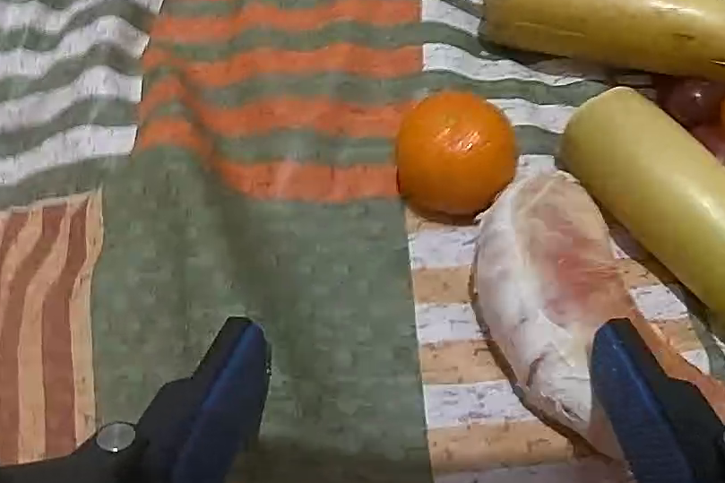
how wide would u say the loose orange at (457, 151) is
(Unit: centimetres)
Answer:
approx. 4 cm
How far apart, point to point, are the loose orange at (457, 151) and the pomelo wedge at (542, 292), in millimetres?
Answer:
approx. 46 mm
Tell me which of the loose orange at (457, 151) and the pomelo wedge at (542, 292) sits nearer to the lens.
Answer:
the pomelo wedge
